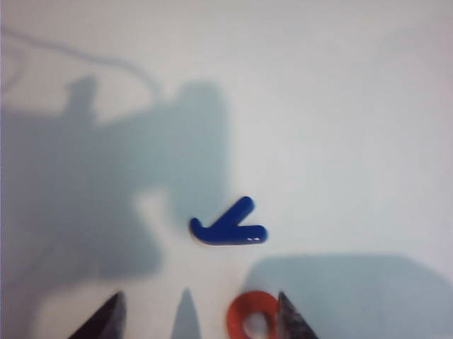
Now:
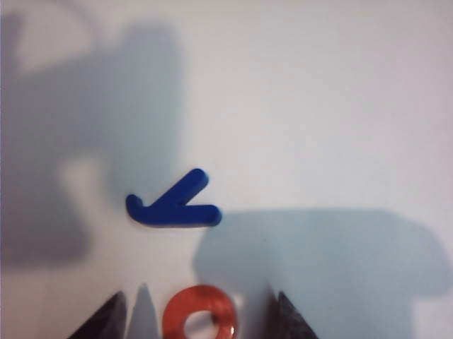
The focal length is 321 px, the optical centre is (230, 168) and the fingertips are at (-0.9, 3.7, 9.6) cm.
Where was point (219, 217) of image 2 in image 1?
[267, 236]
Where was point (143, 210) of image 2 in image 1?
[204, 230]
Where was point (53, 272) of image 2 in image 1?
[130, 283]
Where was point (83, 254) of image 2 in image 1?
[155, 268]
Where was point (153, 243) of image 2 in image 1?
[213, 257]
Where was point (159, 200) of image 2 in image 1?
[216, 222]
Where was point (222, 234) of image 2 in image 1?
[269, 249]
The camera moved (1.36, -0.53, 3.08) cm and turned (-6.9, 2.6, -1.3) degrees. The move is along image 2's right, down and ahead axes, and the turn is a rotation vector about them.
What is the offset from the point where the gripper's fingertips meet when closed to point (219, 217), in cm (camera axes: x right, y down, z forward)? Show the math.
Same point in image 1: (267, 236)
Lens distortion: small
Without the rotation = (267, 236) rotated by (6.9, -2.6, 1.3) degrees = (251, 197)
Parallax in x = 251 − 219 = 32 px
Pixels from centre = 251 − 230 = 21 px
Depth = (focal length × move right − pixels from centre × move ahead) / parallax = (321 × 1.36 − 21 × 3.08) / 32 = (436.56 − 64.68) / 32 = 371.88 / 32 = 11.6 cm
Right of the camera = (x − centre x) × depth / focal length = (219 − 230) × 11.6 / 321 = -0.4 cm
Down from the camera = (y − centre y) × depth / focal length = (217 − 168) × 11.6 / 321 = 1.8 cm
From the fingertips = (right, down, depth) − fingertips = (-0.4, 1.8, 11.6) − (-0.9, 3.7, 9.6) = (0.5, -1.9, 2.0) cm
Between the fingers? no
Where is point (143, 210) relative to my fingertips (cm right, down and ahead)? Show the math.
Same point in image 1: (204, 230)
Lens distortion: small
Without the rotation = (204, 230) rotated by (6.9, -2.6, 1.3) degrees = (189, 190)
Parallax in x = 189 − 143 = 46 px
Pixels from centre = 189 − 230 = -41 px
Depth = (focal length × move right − pixels from centre × move ahead) / parallax = (321 × 1.36 − (-41) × 3.08) / 46 = (436.56 − (-126.28)) / 46 = 562.84 / 46 = 12.2 cm
Right of the camera = (x − centre x) × depth / focal length = (143 − 230) × 12.2 / 321 = -3.3 cm
Down from the camera = (y − centre y) × depth / focal length = (210 − 168) × 12.2 / 321 = 1.6 cm
From the fingertips = (right, down, depth) − fingertips = (-3.3, 1.6, 12.2) − (-0.9, 3.7, 9.6) = (-2.4, -2.1, 2.6) cm
Between the fingers? no
